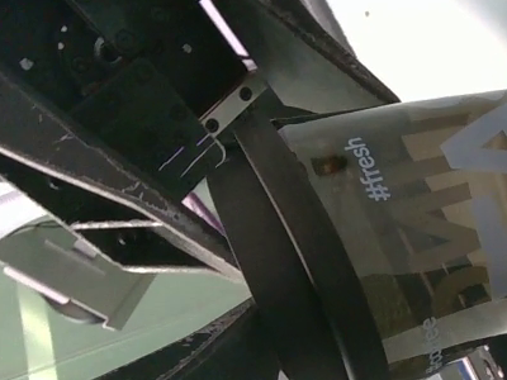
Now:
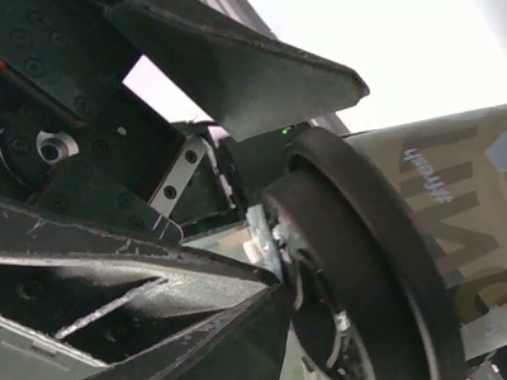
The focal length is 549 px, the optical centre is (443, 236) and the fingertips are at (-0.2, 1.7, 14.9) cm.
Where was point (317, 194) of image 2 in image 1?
[247, 185]
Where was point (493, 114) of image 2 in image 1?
[466, 103]
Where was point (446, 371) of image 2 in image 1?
out of view
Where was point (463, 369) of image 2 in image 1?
[388, 378]
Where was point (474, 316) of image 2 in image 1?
[402, 328]
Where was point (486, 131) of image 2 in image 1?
[451, 121]
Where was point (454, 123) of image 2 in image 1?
[419, 111]
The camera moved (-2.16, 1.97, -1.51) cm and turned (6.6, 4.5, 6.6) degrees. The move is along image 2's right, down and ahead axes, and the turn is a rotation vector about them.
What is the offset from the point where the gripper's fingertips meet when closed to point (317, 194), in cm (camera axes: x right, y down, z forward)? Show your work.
Match in image 1: (247, 185)
Lens distortion: small
Without the rotation = (247, 185) rotated by (-6.6, -4.5, -6.6) degrees = (196, 274)
Shift in x = 196 − 317 = -121 px
Pixels from centre = 196 − 443 = -247 px
Depth = (focal length × move right − pixels from centre × move ahead) / shift = (549 × (-2.16) − (-247) × (-1.51)) / (-121) = (-1185.84 − 372.97) / (-121) = -1558.81 / (-121) = 12.9 cm
Right of the camera = (x − centre x) × depth / focal length = (317 − 443) × 12.9 / 549 = -3.0 cm
Down from the camera = (y − centre y) × depth / focal length = (194 − 236) × 12.9 / 549 = -1.0 cm
Offset = (right, down, depth) − fingertips = (-3.0, -1.0, 12.9) − (-0.2, 1.7, 14.9) = (-2.8, -2.7, -2.0) cm
Between the fingers? no
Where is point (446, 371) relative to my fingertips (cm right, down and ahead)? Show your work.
Match in image 1: out of view, so can't triangulate
Depth by eye ≈ 13.0 cm
Right of the camera = (x − centre x) × depth / focal length = (446 − 443) × 13.0 / 549 = 0.1 cm
Down from the camera = (y − centre y) × depth / focal length = (371 − 236) × 13.0 / 549 = 3.2 cm
Offset = (right, down, depth) − fingertips = (0.1, 3.2, 13.0) − (-0.2, 1.7, 14.9) = (0.3, 1.5, -1.9) cm
Between the fingers? yes
